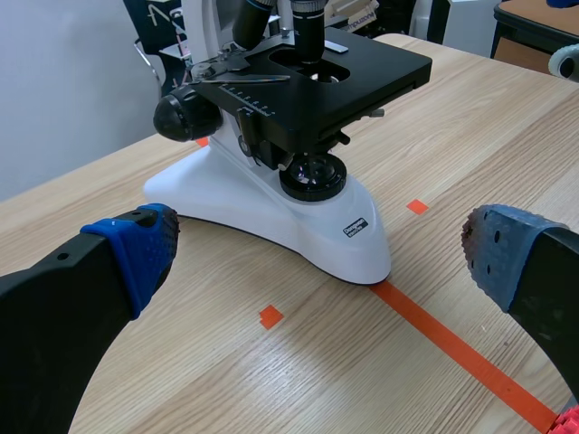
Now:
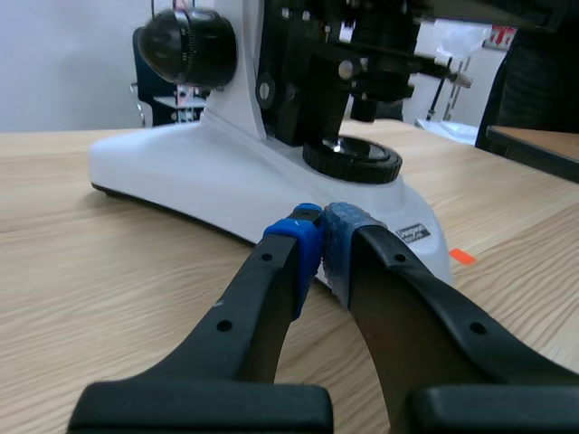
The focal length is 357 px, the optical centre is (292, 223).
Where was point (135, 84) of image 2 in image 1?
[138, 40]
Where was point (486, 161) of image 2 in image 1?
[477, 70]
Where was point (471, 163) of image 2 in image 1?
[461, 78]
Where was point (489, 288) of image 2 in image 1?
[431, 234]
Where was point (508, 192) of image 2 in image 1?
[484, 113]
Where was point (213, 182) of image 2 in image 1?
[228, 205]
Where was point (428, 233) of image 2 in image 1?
[366, 224]
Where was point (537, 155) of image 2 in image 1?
[544, 36]
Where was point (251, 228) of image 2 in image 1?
[259, 230]
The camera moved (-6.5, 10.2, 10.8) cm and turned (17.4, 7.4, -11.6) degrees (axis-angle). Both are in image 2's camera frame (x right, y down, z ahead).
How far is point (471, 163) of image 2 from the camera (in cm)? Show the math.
Same point in image 1: (461, 78)
Lens distortion: small
Without the rotation = (461, 78) rotated by (-17.4, -7.4, 11.6) degrees = (412, 225)
Parallax in y = 225 - 163 = 62 px
Pixels from centre = 225 - 223 = 2 px
Depth = (focal length × move down - pixels from centre × move ahead) / parallax = (357 × 10.2 - 2 × 10.8) / 62 = (3641.4 - 21.6) / 62 = 3619.8 / 62 = 58.4 cm
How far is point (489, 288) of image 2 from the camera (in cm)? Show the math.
Same point in image 1: (431, 234)
Lens distortion: small
Without the rotation = (431, 234) rotated by (-17.4, -7.4, 11.6) degrees = (371, 368)
Parallax in x = 371 - 489 = -118 px
Pixels from centre = 371 - 292 = 79 px
Depth = (focal length × move right - pixels from centre × move ahead) / parallax = (357 × (-6.5) - 79 × 10.8) / (-118) = (-2320.5 - 853.2) / (-118) = -3173.7 / (-118) = 26.9 cm
